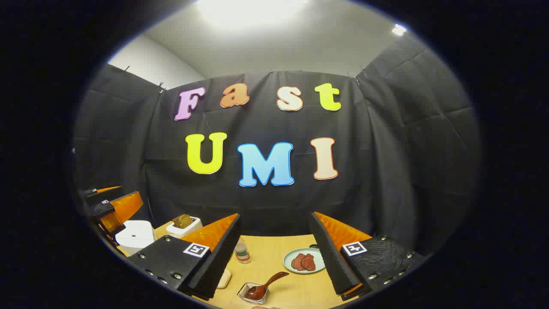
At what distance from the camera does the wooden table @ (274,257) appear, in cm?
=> 47.7 centimetres
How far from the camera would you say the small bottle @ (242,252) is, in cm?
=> 41.9 centimetres
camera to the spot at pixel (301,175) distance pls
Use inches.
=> 33.5 inches
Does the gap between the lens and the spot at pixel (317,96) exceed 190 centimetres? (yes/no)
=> no
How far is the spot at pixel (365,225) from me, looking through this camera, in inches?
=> 29.2 inches
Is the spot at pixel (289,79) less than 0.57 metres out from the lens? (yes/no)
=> no
